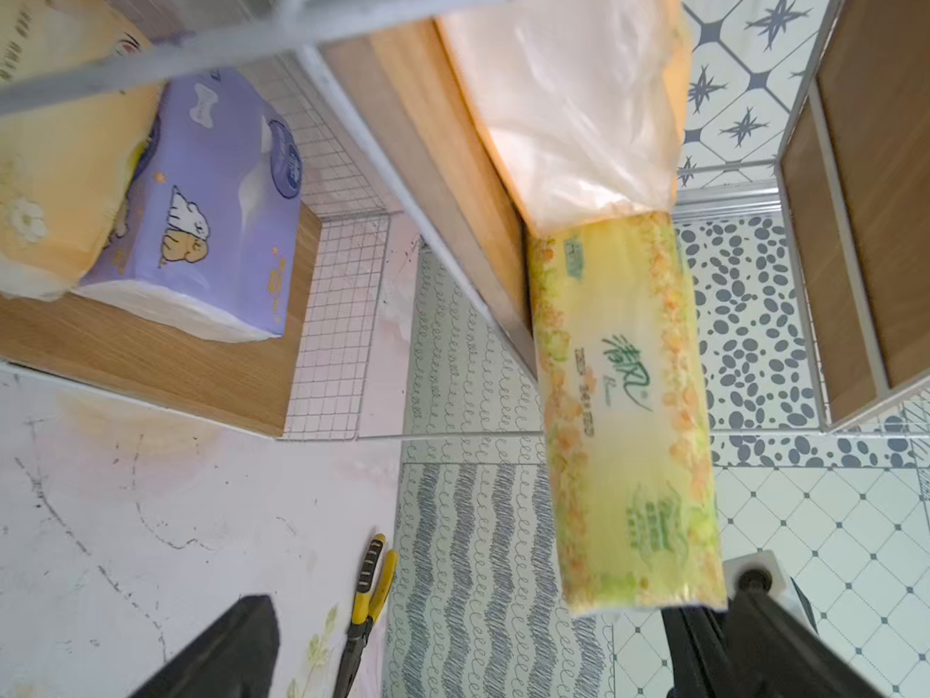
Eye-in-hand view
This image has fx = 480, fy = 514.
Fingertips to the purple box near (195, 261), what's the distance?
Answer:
23.6 centimeters.
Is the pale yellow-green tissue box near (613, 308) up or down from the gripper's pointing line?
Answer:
Up.
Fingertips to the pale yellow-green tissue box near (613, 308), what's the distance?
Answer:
9.1 centimeters.
